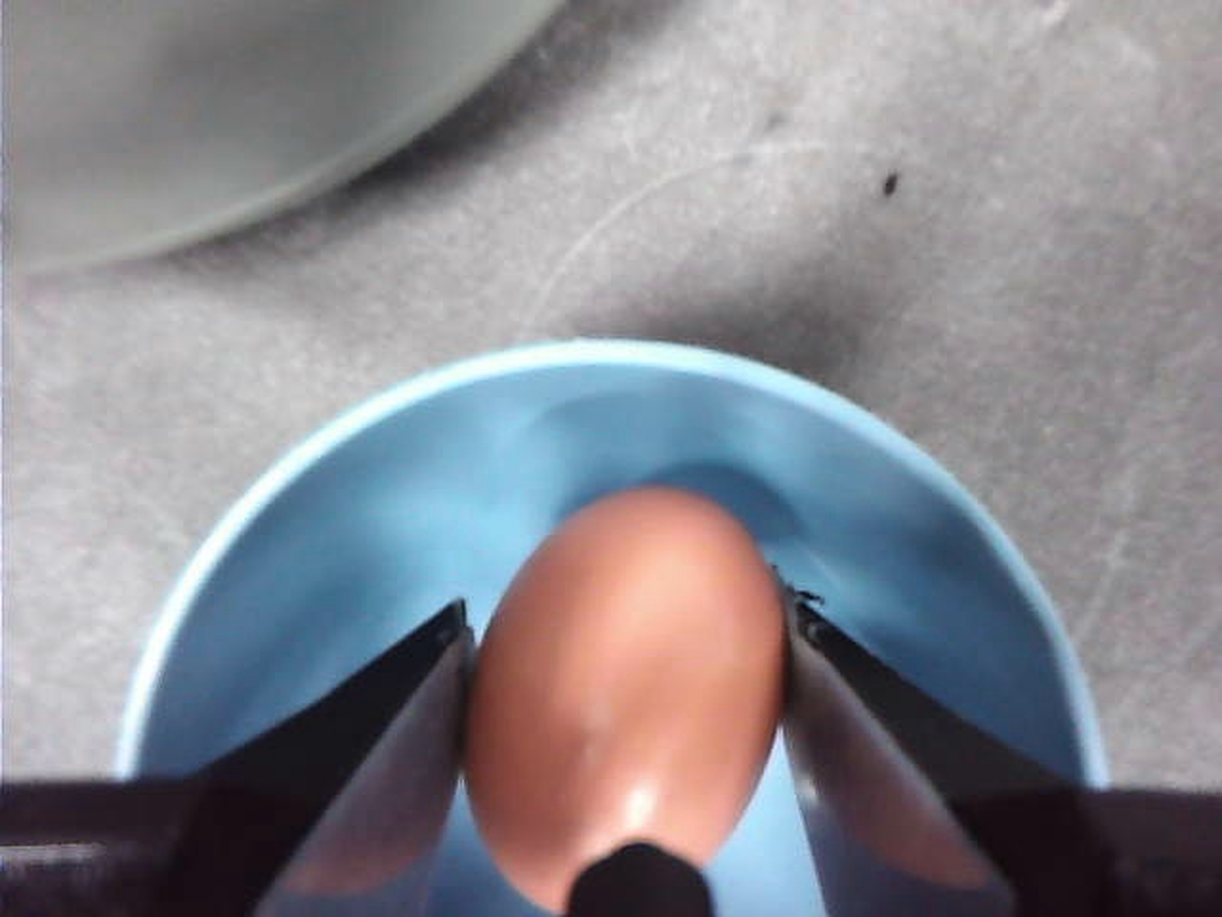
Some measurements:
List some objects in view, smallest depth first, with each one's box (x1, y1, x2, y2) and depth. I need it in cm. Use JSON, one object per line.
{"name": "gray bowl", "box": [4, 0, 559, 271], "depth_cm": 9.9}
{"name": "blue bowl", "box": [118, 340, 1106, 917], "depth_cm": 12.6}

